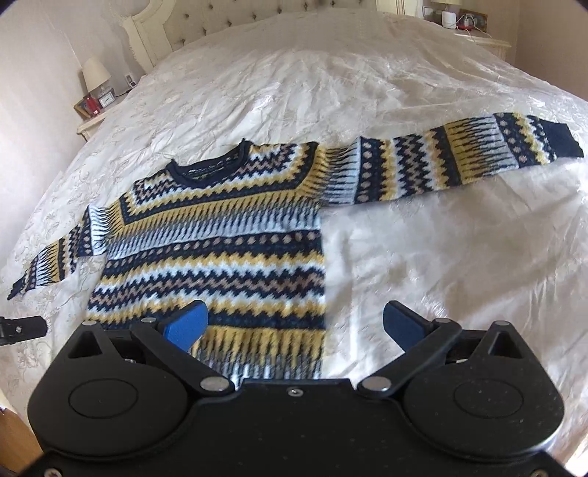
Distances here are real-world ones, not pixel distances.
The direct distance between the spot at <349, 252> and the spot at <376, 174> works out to thirteen centimetres.
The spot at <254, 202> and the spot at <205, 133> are thirty-one centimetres apart.
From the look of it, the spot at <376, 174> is thirty-eight centimetres from the camera.
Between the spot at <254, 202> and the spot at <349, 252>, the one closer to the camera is the spot at <349, 252>.
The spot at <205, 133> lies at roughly sixty centimetres from the camera.
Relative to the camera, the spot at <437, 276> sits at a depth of twenty-seven centimetres.
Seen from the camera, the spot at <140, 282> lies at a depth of thirty-six centimetres.
